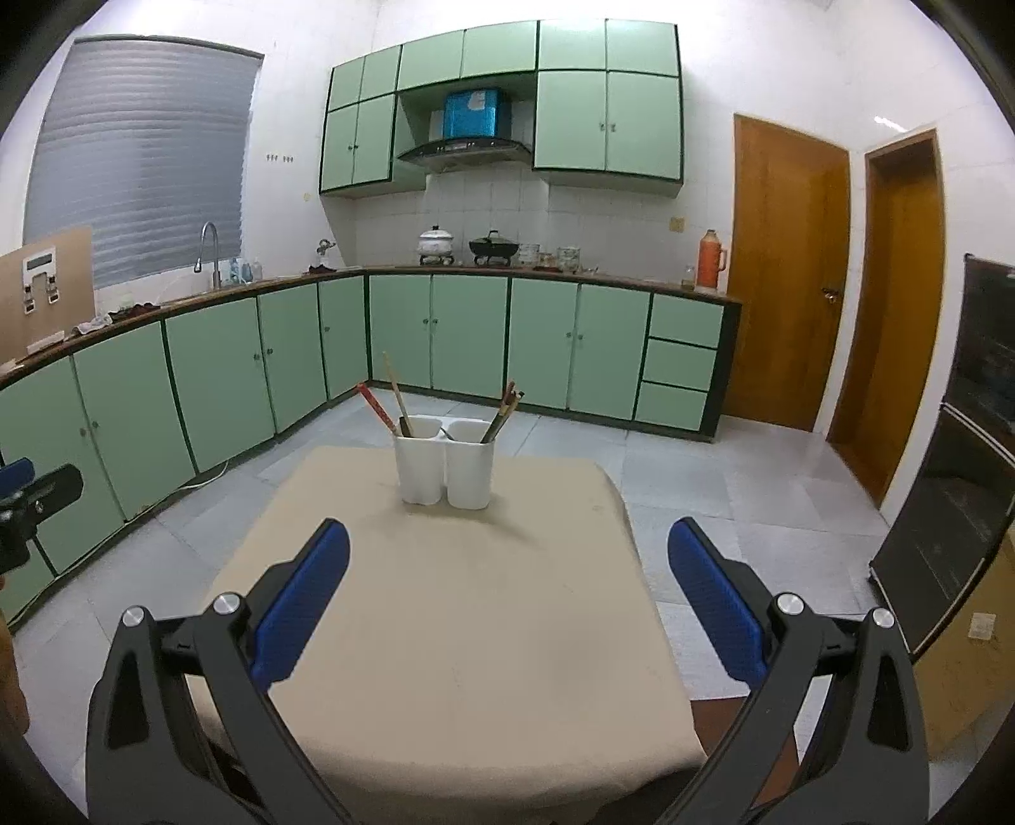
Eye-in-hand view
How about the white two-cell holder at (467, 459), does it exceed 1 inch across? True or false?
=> true
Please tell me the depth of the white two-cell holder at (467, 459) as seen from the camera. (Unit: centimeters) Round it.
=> Its depth is about 55 centimeters.
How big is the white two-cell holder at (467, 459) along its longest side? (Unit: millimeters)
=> It's 139 millimeters long.
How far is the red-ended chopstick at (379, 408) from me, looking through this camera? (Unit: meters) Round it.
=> Maybe 0.51 meters.
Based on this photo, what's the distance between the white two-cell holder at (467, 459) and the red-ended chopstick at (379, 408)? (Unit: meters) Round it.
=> Approximately 0.14 meters.
